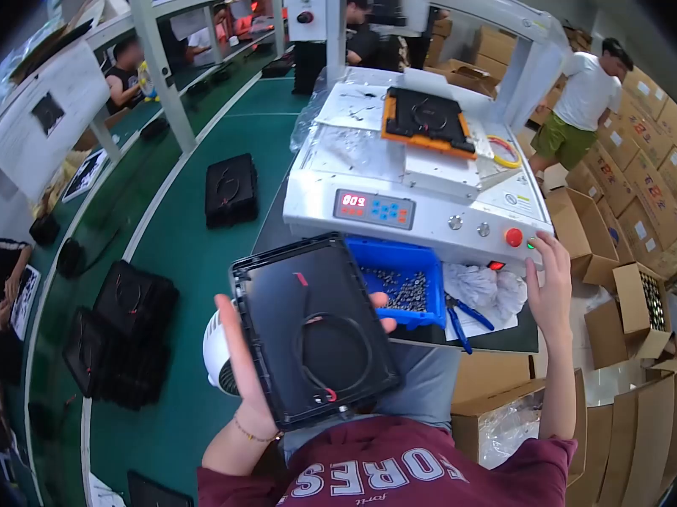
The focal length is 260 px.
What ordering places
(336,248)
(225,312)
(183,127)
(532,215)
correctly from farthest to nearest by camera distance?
(183,127)
(532,215)
(336,248)
(225,312)

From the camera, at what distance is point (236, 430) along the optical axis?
0.22m

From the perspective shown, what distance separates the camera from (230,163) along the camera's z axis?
1.926ft

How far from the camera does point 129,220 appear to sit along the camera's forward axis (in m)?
0.57

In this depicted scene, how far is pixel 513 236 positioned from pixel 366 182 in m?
0.24

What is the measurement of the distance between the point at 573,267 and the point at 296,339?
1849 millimetres

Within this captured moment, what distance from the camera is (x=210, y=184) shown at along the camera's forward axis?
1.815ft

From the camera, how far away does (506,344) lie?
405mm

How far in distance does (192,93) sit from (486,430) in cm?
192.2

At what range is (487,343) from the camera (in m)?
0.42

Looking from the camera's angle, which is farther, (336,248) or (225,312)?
(336,248)

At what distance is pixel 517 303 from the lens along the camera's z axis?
39.3 cm

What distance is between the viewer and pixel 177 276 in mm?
469

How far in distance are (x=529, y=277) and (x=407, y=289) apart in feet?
0.70

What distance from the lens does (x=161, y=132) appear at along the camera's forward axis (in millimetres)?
813

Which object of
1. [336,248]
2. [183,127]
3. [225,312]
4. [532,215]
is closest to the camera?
[225,312]

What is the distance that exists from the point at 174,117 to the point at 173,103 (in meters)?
0.06

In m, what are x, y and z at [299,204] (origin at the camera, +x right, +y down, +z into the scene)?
(-0.058, -0.073, 0.380)

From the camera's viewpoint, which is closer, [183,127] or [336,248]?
[336,248]

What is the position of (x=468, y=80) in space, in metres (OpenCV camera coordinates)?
(1.177, -1.620, 1.779)

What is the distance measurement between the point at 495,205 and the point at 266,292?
362 millimetres

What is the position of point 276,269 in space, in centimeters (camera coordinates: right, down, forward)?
(-5.8, 1.4, 23.7)
